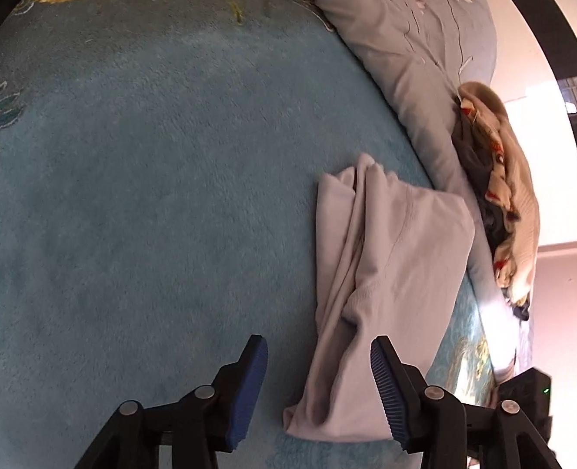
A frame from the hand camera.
whats closer to the camera the point at (468,164) or the point at (200,81)
Answer: The point at (200,81).
What is the distance between the camera and the point at (280,122)?
Answer: 204 mm.
Which one is closer up, the point at (359,187) or the point at (542,307)?
Answer: The point at (359,187).
What's the length of the vector from the point at (200,81) to the point at (169,406)?
Answer: 197 mm.
What depth does the camera see the point at (394,198) at?
Answer: 228 mm.
Need depth of the point at (169,406) from the camera.
Answer: 68 mm.
